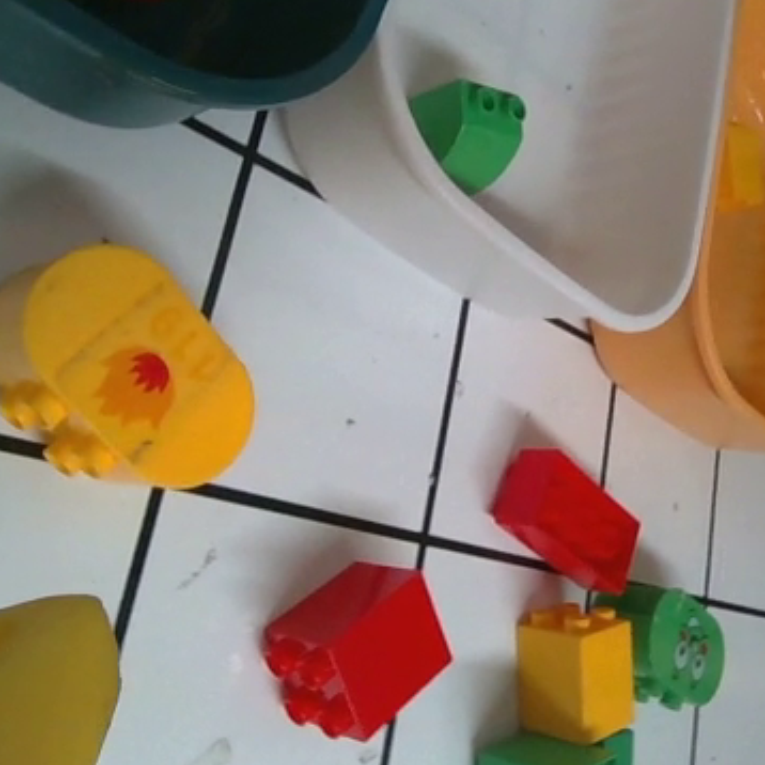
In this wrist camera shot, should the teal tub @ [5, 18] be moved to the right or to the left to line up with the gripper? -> right
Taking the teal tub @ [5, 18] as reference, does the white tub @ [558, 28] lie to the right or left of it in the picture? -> right
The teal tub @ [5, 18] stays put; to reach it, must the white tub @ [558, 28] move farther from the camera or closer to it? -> closer
